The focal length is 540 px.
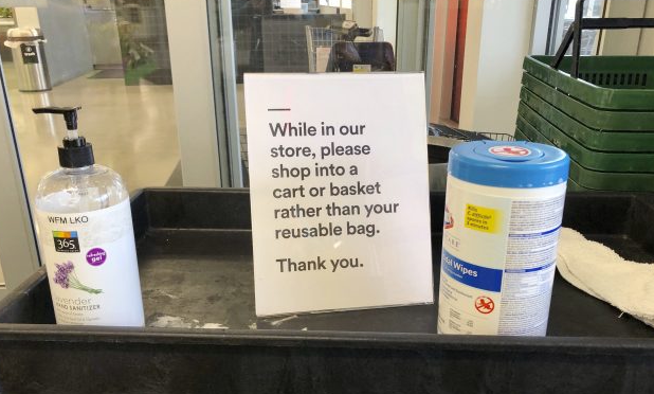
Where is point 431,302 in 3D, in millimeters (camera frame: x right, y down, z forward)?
(145, 146, 755)

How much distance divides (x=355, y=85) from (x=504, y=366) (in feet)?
1.29

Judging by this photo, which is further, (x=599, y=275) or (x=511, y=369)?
(x=599, y=275)

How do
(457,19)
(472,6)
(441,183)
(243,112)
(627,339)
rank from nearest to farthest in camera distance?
(627,339) < (243,112) < (441,183) < (472,6) < (457,19)

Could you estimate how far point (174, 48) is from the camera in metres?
1.71

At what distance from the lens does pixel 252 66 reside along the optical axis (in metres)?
1.98

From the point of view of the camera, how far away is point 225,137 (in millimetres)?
1871

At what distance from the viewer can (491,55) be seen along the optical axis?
2.44 m

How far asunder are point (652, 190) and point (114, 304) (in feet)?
2.78

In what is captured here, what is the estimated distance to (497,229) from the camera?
1.78 ft

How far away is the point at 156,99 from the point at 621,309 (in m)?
2.31

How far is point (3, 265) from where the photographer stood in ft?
6.70

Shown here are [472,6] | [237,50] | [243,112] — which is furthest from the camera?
[472,6]

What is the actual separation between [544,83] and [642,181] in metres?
0.27

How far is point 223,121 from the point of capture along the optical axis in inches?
72.7

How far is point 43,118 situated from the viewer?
10.1 ft

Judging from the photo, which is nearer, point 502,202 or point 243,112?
point 502,202

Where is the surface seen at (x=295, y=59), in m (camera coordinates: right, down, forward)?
(-0.12, -0.52, 2.07)

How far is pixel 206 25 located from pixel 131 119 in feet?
7.33

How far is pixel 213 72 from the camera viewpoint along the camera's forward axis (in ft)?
5.75

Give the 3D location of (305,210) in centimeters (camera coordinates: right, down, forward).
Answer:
(-3, 2, 73)

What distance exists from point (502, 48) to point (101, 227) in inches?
87.5

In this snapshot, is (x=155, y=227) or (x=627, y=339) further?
(x=155, y=227)
